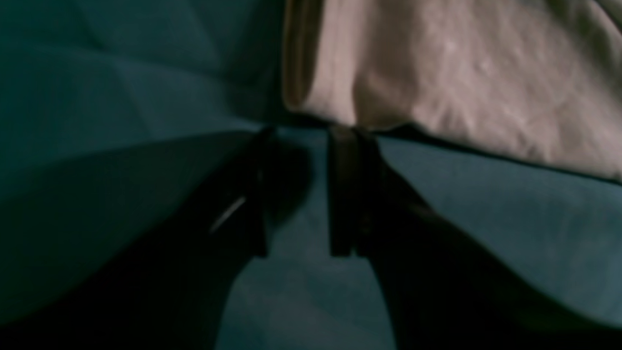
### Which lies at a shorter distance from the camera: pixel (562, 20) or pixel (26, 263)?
pixel (26, 263)

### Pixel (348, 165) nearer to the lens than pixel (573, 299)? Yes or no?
yes

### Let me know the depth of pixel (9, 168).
approx. 0.090 m

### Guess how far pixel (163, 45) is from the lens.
approx. 0.098 m

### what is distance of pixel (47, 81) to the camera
approx. 0.090 m

